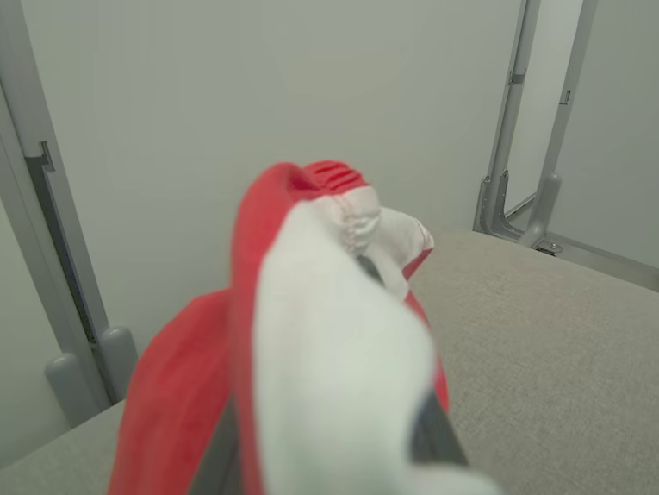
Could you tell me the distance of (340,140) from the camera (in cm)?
71.5

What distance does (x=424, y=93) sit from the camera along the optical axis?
2.616 feet

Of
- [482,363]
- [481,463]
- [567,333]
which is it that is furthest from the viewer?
[567,333]

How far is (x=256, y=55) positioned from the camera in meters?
0.558

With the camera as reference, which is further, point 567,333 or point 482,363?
point 567,333

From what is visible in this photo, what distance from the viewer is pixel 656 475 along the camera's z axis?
25.8cm

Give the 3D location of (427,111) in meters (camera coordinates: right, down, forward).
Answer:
(0.193, -0.266, 0.824)

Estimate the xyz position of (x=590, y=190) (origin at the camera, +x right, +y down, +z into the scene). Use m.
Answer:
(0.517, -0.113, 0.817)

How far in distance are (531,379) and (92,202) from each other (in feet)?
1.618

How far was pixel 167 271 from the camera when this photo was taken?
604mm

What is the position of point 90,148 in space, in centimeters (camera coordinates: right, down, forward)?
(-26.6, -11.0, 47.5)

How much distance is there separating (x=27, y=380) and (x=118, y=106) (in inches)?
13.82

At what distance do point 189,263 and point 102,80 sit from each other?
26.6cm

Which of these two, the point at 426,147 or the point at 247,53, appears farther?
the point at 426,147

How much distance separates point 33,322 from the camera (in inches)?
19.68

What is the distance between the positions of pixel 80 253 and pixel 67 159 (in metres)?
0.114

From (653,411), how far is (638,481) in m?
0.069

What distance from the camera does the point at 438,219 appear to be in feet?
3.274

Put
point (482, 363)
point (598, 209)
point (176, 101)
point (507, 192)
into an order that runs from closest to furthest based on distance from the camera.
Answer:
point (482, 363) → point (176, 101) → point (598, 209) → point (507, 192)

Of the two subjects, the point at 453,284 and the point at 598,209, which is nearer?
the point at 453,284

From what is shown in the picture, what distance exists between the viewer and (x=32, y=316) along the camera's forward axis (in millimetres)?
495

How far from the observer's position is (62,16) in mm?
409

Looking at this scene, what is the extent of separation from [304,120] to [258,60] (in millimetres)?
118
